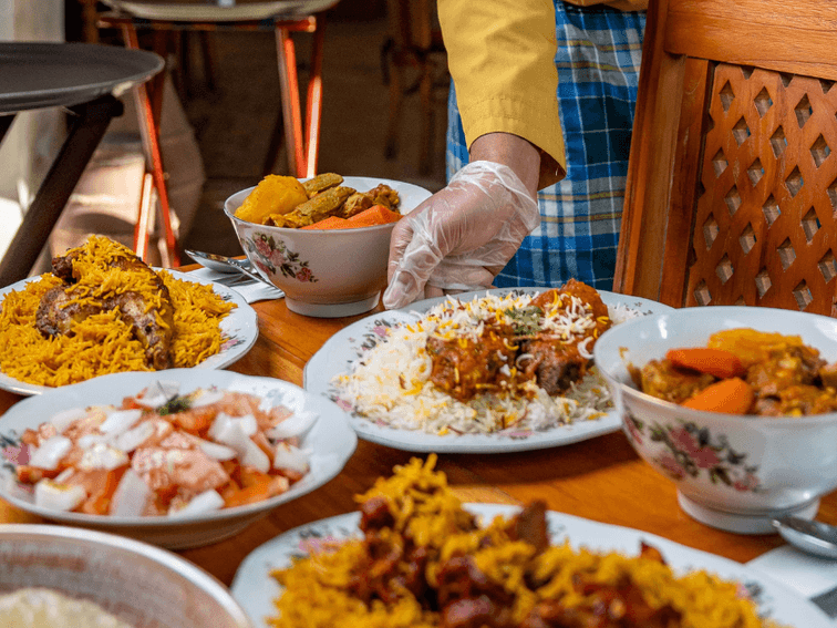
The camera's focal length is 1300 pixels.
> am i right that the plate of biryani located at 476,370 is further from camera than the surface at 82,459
Yes.
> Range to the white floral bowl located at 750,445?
About 0.695 m.
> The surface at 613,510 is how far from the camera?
About 0.789 m.
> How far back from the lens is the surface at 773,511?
About 0.743 m.
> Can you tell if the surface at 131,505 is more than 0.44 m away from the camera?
Yes.
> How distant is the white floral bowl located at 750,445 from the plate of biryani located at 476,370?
About 0.236 m.
